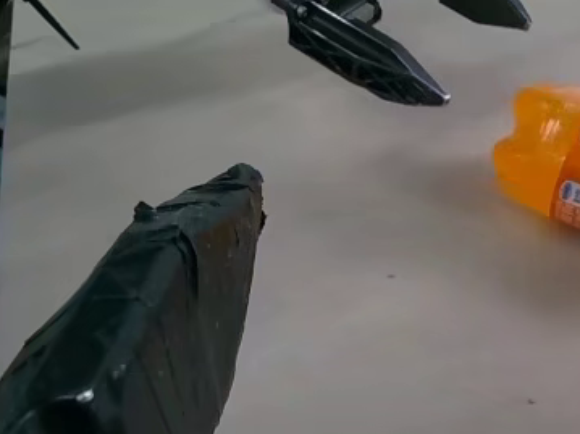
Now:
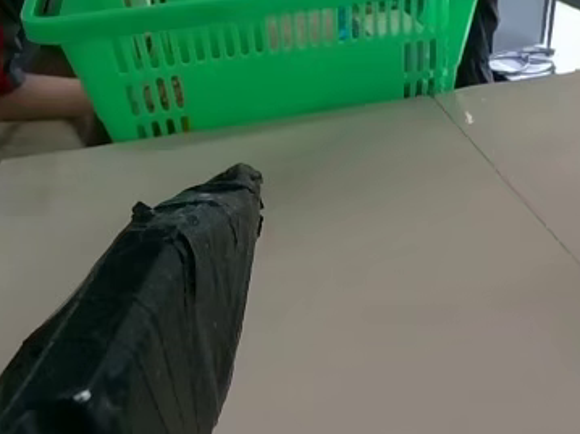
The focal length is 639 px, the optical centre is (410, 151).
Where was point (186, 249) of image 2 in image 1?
on the gripper
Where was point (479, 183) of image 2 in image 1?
out of view
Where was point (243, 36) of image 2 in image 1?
out of view
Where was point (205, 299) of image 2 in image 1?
on the gripper
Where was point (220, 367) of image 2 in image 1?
on the gripper
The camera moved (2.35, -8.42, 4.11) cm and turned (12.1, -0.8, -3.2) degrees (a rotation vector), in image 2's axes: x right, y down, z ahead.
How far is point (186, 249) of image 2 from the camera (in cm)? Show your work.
Match in image 1: it moves with the camera, so can't triangulate
Depth by eye ≈ 7.2 cm
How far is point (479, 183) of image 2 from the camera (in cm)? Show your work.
Match in image 1: out of view, so can't triangulate
Depth by eye ≈ 49.9 cm
